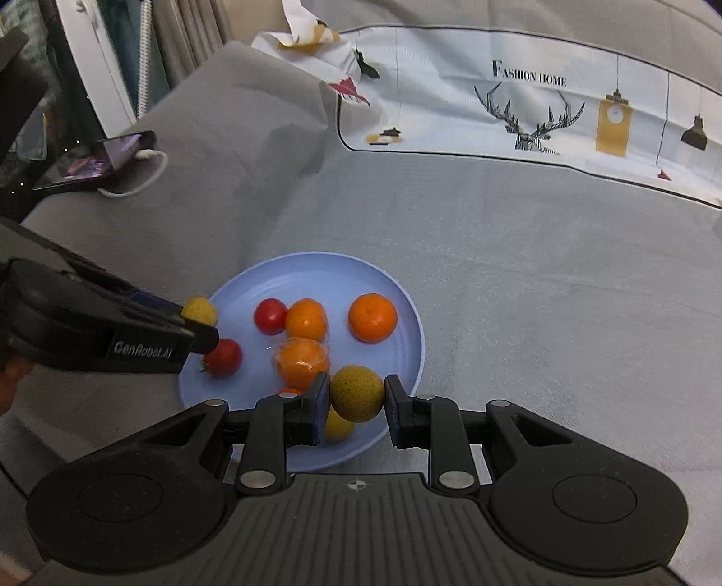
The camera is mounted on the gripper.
The spot at pixel (481, 83) has a depth from the camera of 45 centimetres.
In the comparison between the spot at pixel (517, 452) and the spot at pixel (104, 117), the closer to the camera is the spot at pixel (517, 452).
A straight line from the spot at pixel (517, 452) to the spot at pixel (481, 83) would be 58 centimetres long.
The spot at pixel (226, 287) lies at roughly 30 centimetres from the camera.
The estimated distance from the spot at pixel (302, 103) to the spot at pixel (511, 379) is 40 centimetres.
